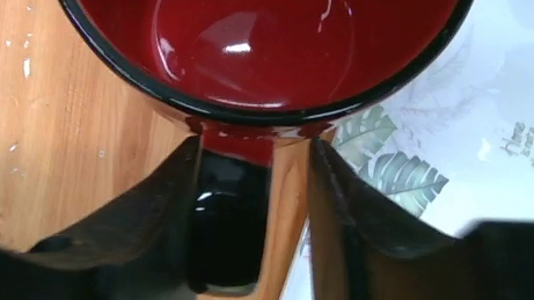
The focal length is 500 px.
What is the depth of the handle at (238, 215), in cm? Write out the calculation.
Actual size: about 1.6 cm
Endpoints: (190, 210), (266, 218)
Size in pixels = sqrt((266 - 190)^2 + (218 - 210)^2) = 76 px
Depth = focal length * actual size / size in pixels = 500 * 1.6 / 76 = 10.5 cm
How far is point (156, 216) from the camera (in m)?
0.089
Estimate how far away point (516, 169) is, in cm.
33.2
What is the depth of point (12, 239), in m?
0.238
